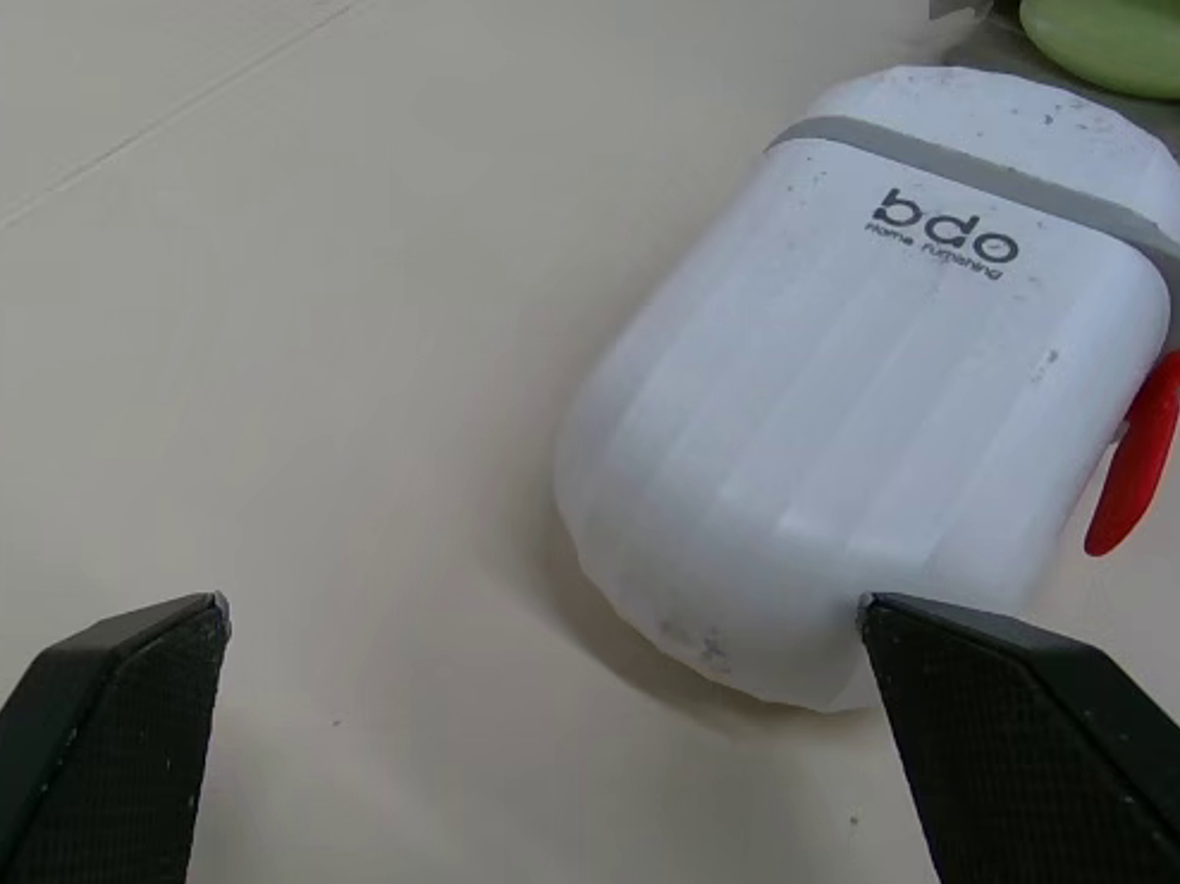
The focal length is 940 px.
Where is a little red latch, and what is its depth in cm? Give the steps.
Pixel: (1135, 452)
Edges: (1107, 553), (1176, 352)
Size in pixels = √((1176 - 1107)² + (553 - 352)²) = 213 px
Actual size ≈ 3.1 cm
Depth = focal length × actual size / size in pixels = 940 × 3.1 / 213 = 13.7 cm
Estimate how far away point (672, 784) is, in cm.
12.5
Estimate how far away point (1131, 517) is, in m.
0.13
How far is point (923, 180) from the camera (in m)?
0.14
